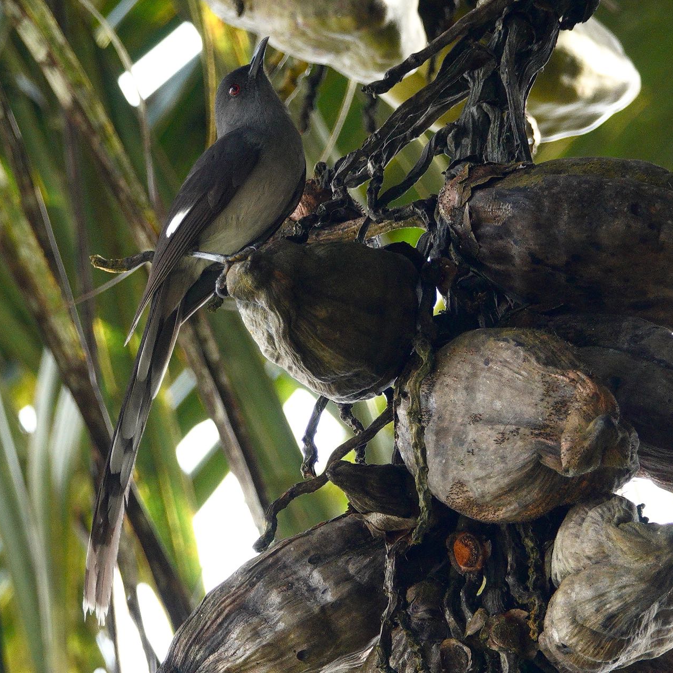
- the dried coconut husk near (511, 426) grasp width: 0.10m
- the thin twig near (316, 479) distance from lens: 0.83m
